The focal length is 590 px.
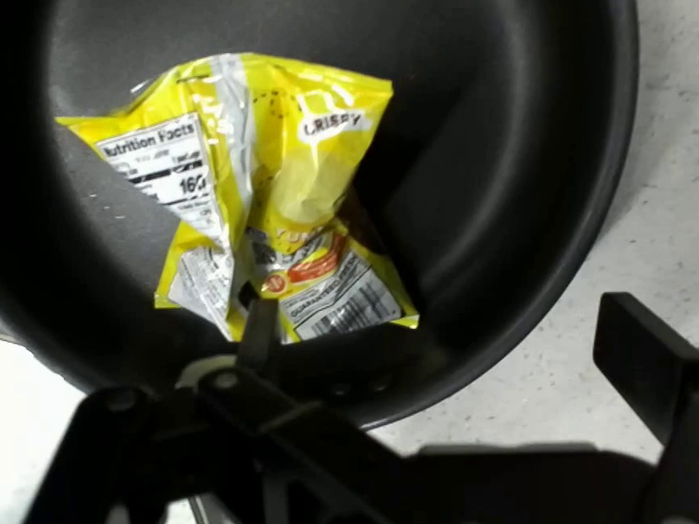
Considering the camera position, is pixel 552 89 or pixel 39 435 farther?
pixel 39 435

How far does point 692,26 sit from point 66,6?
27.8cm

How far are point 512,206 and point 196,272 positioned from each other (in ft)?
0.47

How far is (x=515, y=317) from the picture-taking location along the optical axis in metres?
0.24

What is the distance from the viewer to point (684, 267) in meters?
0.28

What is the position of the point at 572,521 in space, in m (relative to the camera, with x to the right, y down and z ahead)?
(0.029, 0.034, 0.079)

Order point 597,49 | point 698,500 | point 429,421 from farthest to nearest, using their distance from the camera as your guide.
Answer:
1. point 429,421
2. point 597,49
3. point 698,500

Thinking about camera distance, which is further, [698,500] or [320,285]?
[320,285]

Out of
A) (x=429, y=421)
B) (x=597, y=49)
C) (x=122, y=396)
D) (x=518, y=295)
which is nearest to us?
(x=122, y=396)

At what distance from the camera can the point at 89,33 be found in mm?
267

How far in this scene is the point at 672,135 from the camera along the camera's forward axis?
26.9 cm

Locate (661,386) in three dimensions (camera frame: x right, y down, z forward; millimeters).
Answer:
(67, 27, 129)

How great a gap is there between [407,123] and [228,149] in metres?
0.10

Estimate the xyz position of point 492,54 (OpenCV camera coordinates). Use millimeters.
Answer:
(63, -91, 260)

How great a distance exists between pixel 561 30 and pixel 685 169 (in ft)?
0.30

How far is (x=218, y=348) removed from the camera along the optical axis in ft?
0.96

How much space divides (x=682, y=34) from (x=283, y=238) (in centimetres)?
19.4

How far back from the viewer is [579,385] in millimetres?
303

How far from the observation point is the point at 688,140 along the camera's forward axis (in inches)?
10.60

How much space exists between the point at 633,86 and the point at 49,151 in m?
0.26

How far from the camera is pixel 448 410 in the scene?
1.019 ft

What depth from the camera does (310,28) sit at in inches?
10.34

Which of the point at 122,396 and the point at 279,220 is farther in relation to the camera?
the point at 279,220
